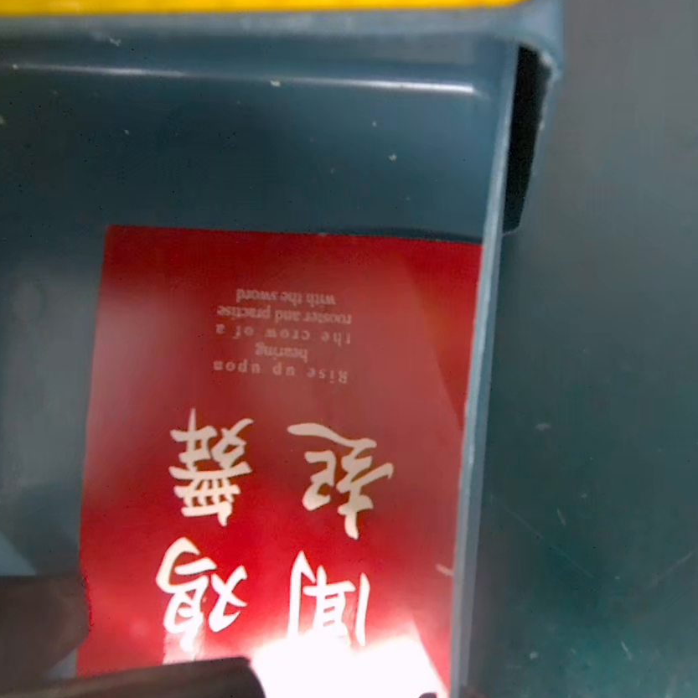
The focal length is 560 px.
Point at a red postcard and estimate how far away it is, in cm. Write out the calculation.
Location: (281, 349)
Edges: (81, 531), (453, 558)
Apparent size = √((453 - 81)² + (558 - 531)²) = 373 px
True size ≈ 9.7 cm
Distance from the camera = focal length × true size / apparent size = 560 × 9.7 / 373 = 14.6 cm
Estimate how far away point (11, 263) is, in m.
0.156
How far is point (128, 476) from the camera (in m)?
0.146
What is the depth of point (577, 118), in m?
0.148
